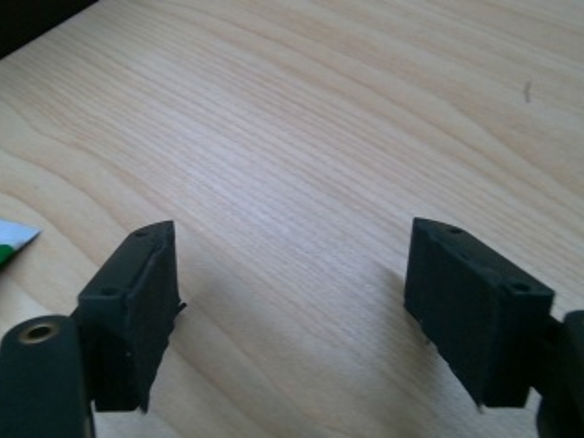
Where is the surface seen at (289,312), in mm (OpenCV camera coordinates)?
(-1, 25, 106)

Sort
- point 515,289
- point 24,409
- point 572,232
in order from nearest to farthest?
1. point 24,409
2. point 515,289
3. point 572,232

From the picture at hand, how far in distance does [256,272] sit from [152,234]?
0.122ft

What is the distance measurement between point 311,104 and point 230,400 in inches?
4.03

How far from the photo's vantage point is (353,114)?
144mm

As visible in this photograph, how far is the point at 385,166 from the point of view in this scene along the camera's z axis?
0.433 ft

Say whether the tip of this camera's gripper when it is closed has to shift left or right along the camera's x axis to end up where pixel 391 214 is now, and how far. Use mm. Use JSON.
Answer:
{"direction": "right", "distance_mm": 31}

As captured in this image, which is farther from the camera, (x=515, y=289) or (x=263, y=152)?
(x=263, y=152)

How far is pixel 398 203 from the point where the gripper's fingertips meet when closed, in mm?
37

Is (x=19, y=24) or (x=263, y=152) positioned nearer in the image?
(x=263, y=152)

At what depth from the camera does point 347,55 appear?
0.161m

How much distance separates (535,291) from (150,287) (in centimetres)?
6.4

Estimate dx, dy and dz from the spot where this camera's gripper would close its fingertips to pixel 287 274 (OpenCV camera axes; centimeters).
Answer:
(-0.1, 0.9, -0.1)

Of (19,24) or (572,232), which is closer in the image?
(572,232)

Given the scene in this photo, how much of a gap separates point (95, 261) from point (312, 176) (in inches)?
2.82

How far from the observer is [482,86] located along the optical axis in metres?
0.152

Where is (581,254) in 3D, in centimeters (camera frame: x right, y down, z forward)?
(8.0, 1.0, 11.7)

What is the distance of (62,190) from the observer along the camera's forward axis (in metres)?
0.125

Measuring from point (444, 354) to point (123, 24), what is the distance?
18.0 centimetres

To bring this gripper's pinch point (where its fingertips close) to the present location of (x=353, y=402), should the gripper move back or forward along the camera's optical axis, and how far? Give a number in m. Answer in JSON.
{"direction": "back", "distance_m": 0.017}

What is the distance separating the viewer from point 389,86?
0.152 metres

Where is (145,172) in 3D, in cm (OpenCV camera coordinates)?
(-4.9, -1.6, 12.9)

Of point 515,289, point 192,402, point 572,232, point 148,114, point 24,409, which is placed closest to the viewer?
point 24,409

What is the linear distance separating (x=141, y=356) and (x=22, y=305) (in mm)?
63

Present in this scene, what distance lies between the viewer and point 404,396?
0.316ft

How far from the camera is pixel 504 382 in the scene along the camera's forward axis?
6.8cm

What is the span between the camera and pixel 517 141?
13.9cm
